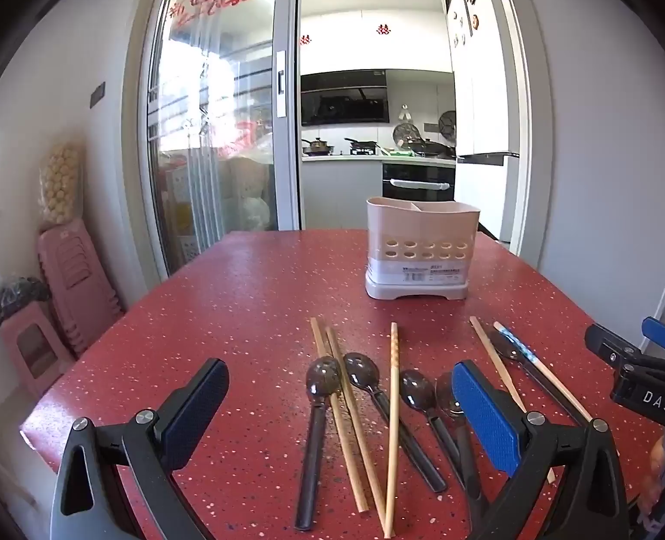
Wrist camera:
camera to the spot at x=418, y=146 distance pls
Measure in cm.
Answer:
Roughly 186.3 cm
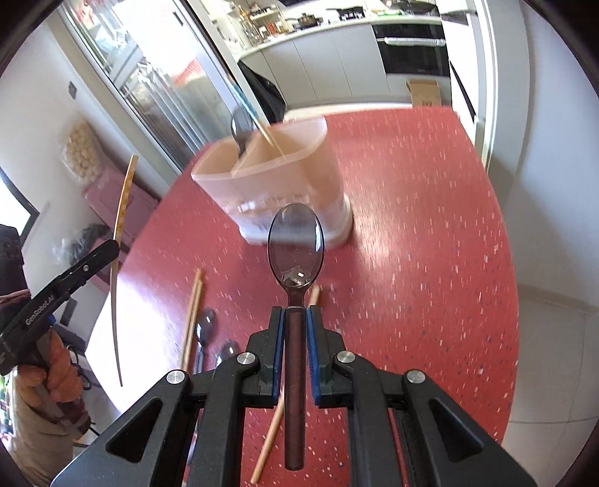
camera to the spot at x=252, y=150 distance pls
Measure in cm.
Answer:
Roughly 23.7 cm
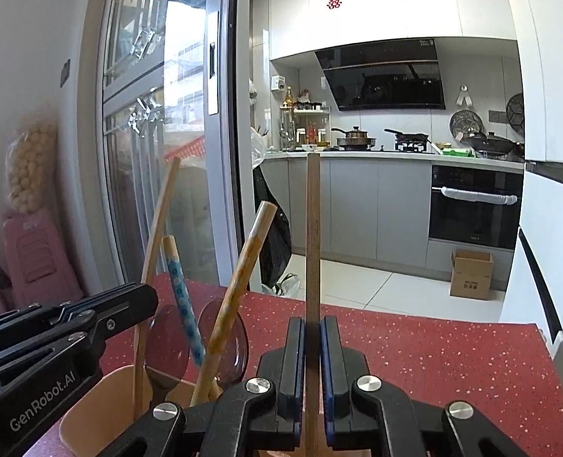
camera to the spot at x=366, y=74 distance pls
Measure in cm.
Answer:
Roughly 201.9 cm
